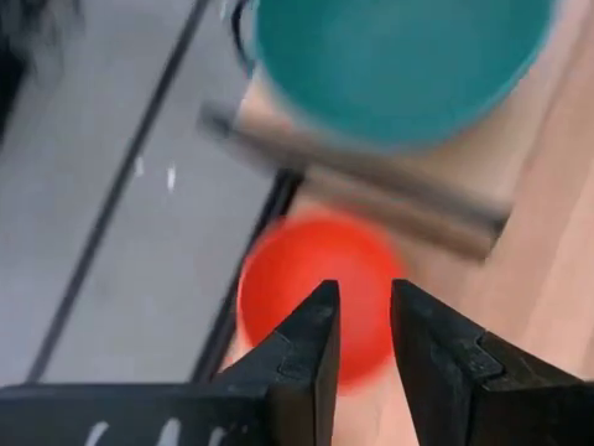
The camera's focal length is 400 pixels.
Q: Is 7.5 centimetres more than the distance from the fingertips to the teal bowl at (394,69)? Answer yes or no.
A: no
Q: Are my fingertips within 50 centimetres of the orange bowl at (319,247)? Answer yes or no.
A: yes
